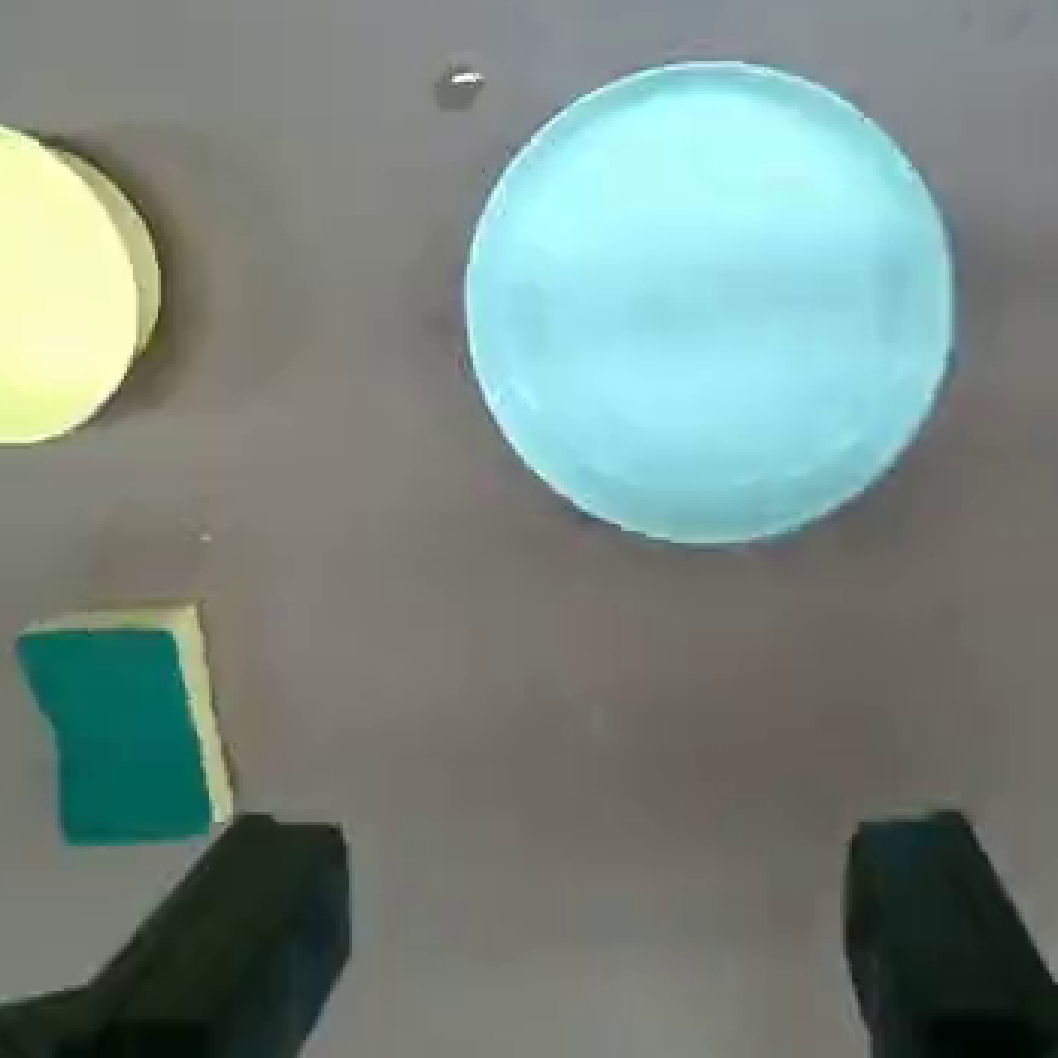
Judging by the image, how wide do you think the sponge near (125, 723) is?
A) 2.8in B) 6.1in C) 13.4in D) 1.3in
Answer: A
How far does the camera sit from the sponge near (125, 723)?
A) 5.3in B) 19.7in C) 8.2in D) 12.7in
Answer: B
